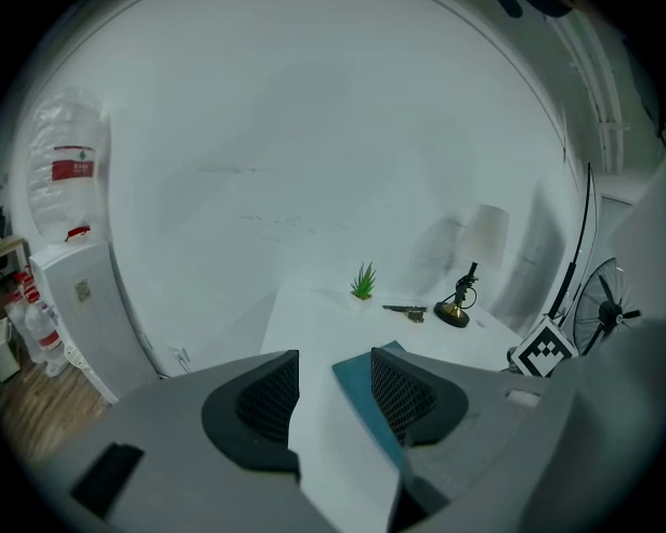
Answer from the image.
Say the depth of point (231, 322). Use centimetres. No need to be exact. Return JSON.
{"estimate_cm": 48}
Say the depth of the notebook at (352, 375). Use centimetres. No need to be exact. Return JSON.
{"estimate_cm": 25}
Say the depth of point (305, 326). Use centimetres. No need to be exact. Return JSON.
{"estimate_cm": 34}
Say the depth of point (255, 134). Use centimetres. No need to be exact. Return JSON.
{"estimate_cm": 31}
